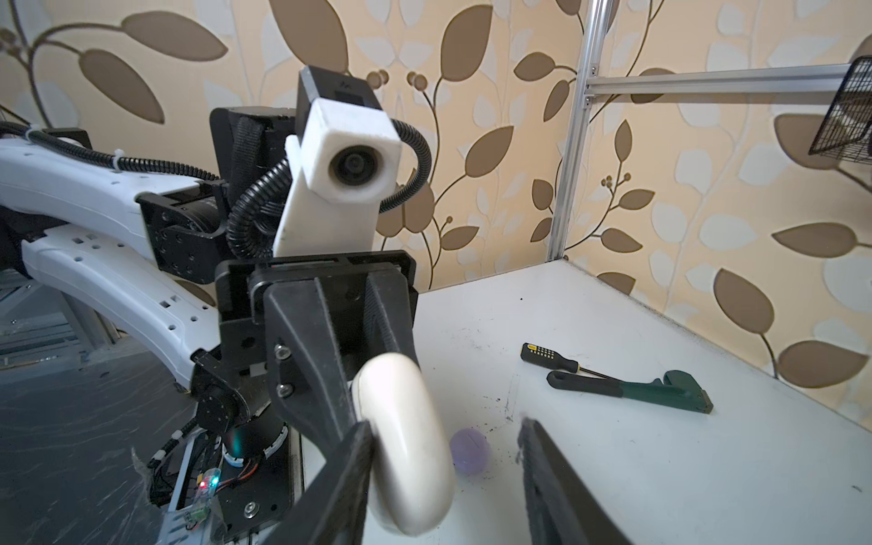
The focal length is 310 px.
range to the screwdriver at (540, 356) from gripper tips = 44.8 centimeters
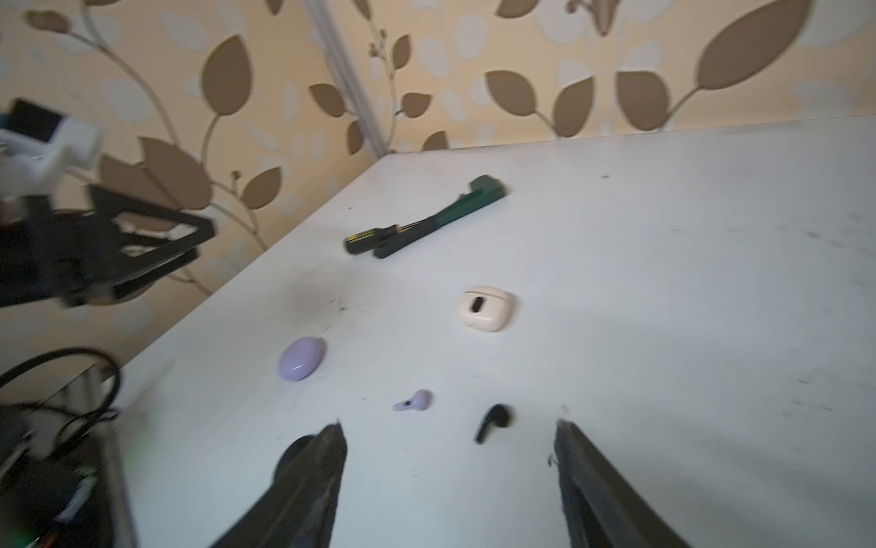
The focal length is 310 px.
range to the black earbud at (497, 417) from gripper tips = 15.9 centimeters
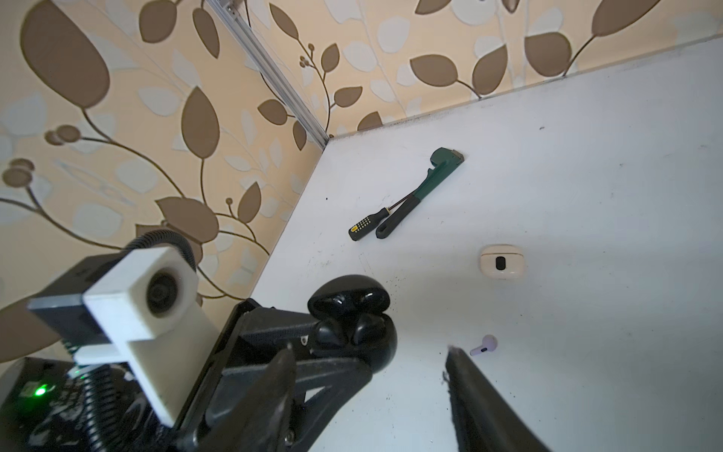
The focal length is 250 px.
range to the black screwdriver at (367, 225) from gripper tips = 41.8 centimeters
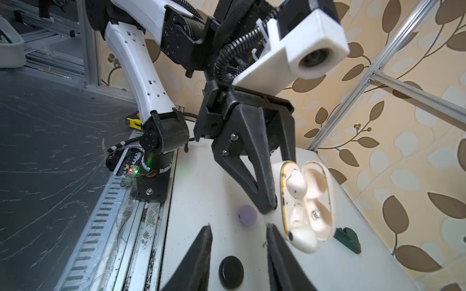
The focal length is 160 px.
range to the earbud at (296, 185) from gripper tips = 5.0 centimeters
